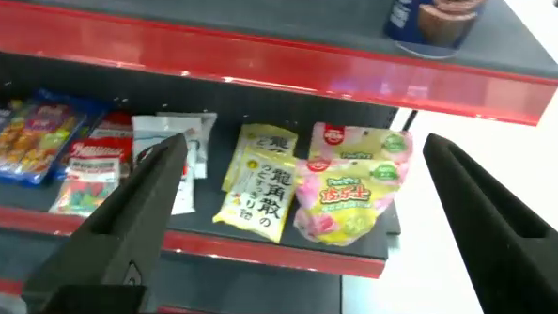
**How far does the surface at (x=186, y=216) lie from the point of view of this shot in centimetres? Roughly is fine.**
59

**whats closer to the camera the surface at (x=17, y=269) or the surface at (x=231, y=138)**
surface at (x=231, y=138)

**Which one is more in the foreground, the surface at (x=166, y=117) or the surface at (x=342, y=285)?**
surface at (x=166, y=117)

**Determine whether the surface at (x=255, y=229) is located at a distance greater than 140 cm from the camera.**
No

